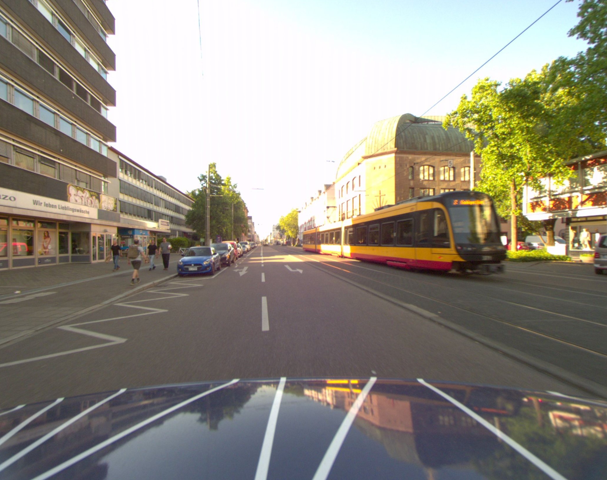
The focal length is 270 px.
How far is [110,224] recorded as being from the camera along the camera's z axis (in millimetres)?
18930

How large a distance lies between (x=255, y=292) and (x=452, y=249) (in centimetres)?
719

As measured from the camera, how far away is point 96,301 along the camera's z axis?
749 cm

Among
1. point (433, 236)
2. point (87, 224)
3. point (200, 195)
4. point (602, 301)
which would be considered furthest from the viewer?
point (200, 195)

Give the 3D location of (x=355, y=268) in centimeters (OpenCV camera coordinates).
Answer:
(289, 166, 1542)

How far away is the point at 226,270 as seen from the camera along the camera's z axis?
16617 mm

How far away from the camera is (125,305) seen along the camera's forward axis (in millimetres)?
7338

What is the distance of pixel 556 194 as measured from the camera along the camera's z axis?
982 inches

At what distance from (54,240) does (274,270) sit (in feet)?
45.9

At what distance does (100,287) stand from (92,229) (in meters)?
10.4

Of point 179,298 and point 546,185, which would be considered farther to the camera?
point 546,185

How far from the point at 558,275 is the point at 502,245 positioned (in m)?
8.22

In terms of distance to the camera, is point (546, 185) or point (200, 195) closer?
point (546, 185)

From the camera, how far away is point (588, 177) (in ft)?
75.0

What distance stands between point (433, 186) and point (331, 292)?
142ft

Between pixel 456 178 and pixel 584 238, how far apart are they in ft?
78.0

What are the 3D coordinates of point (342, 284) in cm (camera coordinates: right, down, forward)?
(139, 168, 1011)

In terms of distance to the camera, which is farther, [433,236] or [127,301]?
[433,236]

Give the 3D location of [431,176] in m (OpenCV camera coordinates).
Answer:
(20.75, -10.40, 45.83)

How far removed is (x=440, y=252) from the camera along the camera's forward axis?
34.3ft

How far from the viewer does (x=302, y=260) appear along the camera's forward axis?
22545 millimetres

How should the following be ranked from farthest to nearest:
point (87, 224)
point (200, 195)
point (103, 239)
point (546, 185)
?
1. point (200, 195)
2. point (546, 185)
3. point (103, 239)
4. point (87, 224)

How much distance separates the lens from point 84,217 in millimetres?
16373
